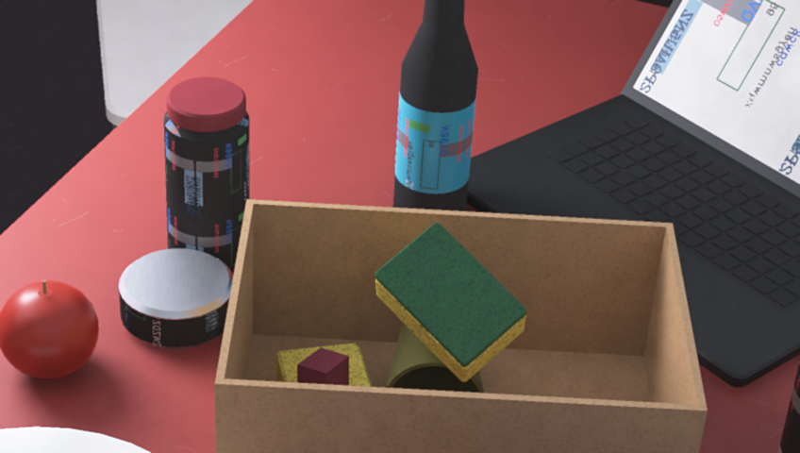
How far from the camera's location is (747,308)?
1.313 metres

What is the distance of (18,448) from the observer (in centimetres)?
114.2

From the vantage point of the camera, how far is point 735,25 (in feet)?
4.958

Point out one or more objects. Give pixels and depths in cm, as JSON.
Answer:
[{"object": "jar", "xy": [207, 166], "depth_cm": 126.7}, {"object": "laptop", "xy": [691, 171], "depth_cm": 146.6}]

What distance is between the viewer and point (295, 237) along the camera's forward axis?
121.9 centimetres

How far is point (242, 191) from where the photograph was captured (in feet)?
4.264

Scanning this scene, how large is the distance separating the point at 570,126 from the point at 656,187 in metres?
0.113

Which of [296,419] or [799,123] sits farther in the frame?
[799,123]

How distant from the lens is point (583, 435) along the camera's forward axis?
1061 mm

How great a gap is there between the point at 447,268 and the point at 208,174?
0.751ft

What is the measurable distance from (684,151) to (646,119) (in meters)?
0.059

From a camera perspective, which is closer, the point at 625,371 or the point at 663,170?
the point at 625,371

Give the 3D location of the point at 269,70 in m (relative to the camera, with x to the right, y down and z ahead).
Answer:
(-0.121, -0.145, 1.596)

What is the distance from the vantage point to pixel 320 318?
49.62 inches

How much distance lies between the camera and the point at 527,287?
1.240 meters

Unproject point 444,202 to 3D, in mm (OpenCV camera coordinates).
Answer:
(36, -19, 1377)

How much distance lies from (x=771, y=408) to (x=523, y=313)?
0.756ft

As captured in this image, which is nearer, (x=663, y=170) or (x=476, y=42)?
(x=663, y=170)
